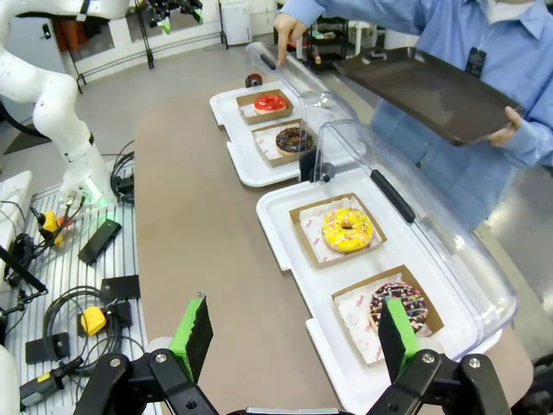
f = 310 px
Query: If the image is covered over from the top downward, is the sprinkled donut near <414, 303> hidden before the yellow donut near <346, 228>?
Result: No.
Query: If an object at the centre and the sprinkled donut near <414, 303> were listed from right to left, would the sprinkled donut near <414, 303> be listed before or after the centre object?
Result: Before.
